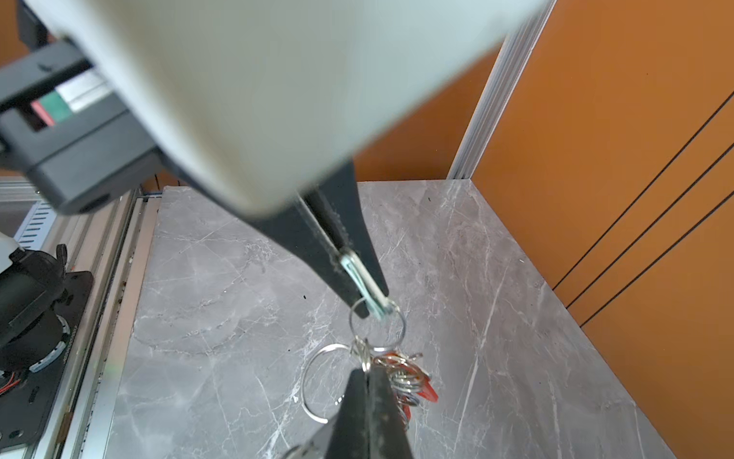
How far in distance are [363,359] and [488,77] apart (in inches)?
28.90

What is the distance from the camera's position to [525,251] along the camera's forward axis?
70.1 centimetres

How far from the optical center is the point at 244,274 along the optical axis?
52.9 centimetres

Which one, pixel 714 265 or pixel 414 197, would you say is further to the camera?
pixel 414 197

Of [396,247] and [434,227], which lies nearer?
[396,247]

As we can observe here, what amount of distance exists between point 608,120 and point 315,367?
0.575 metres

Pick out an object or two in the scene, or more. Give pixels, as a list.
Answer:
- split ring (376, 324)

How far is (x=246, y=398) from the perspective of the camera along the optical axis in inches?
16.51

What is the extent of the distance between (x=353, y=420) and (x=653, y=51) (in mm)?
622

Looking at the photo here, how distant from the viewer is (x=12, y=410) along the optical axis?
36.0cm

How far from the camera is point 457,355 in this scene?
0.516 m

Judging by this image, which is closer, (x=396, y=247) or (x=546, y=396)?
(x=546, y=396)

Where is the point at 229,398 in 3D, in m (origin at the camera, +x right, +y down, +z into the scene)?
(-0.166, 0.190, 0.416)

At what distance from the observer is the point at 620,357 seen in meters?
0.542

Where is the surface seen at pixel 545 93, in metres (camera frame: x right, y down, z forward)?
(0.348, -0.250, 0.616)

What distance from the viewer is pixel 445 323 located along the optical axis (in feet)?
1.799

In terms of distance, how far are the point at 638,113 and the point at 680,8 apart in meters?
0.130

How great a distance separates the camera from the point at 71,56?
67mm
